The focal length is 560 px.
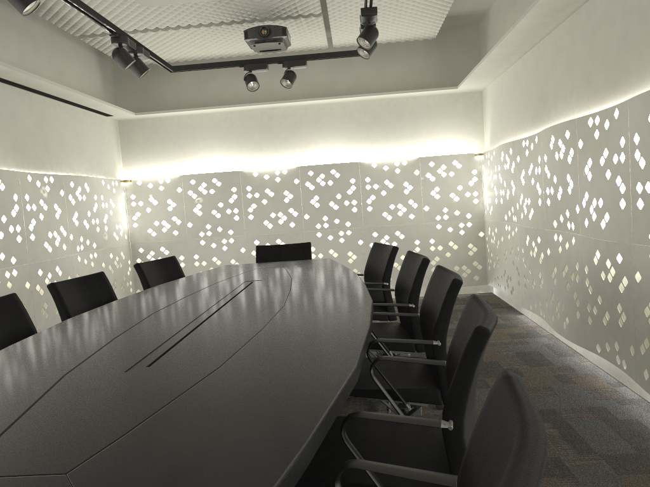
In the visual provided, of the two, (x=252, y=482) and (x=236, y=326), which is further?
(x=236, y=326)

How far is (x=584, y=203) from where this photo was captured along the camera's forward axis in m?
3.26

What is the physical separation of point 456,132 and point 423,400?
412 centimetres

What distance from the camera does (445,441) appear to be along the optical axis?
1271 millimetres

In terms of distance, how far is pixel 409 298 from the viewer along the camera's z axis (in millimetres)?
2630

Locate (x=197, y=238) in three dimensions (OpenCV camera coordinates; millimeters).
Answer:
(-1300, -48, 5721)

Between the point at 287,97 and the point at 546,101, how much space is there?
8.91 feet

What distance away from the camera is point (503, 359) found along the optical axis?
3460 mm

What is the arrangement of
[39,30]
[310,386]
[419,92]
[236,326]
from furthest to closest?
[419,92] > [39,30] > [236,326] > [310,386]

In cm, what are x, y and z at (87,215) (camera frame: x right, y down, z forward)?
(-206, -24, 488)

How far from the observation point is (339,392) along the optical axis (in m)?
1.18

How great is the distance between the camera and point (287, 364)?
1.40 meters

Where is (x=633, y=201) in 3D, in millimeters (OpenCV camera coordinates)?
(1389, -187, 2537)

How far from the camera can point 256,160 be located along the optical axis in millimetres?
5751

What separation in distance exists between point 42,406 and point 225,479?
0.60 meters

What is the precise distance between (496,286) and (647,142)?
3.06m

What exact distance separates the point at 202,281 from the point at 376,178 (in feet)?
9.33

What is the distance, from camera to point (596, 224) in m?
2.90

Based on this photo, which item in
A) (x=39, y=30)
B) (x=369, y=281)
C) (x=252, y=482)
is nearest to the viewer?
(x=252, y=482)

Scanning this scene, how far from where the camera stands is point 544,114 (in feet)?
12.5

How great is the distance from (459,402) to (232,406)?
19.8 inches

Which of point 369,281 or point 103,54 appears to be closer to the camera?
point 369,281

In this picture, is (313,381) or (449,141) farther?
(449,141)
